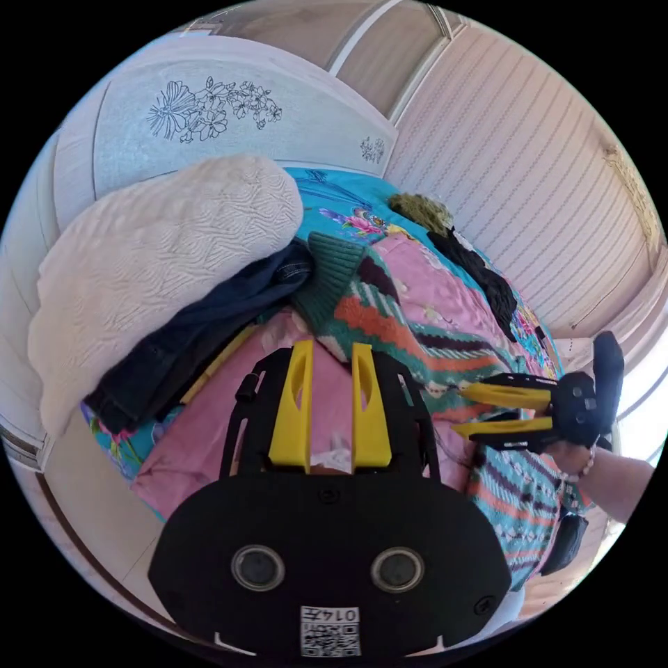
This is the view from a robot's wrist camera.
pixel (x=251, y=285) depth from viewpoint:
18.1 cm
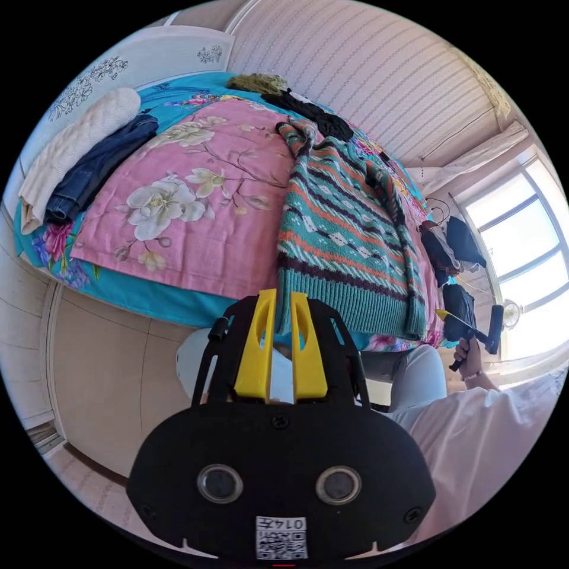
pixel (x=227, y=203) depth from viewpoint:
24.6 cm
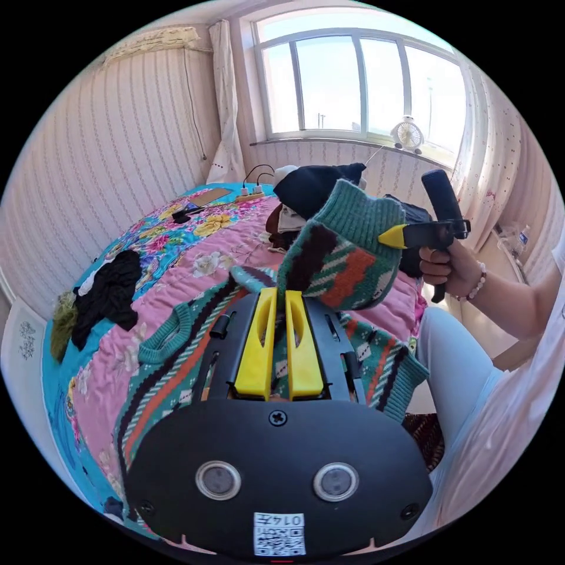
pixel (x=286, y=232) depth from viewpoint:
56.8 cm
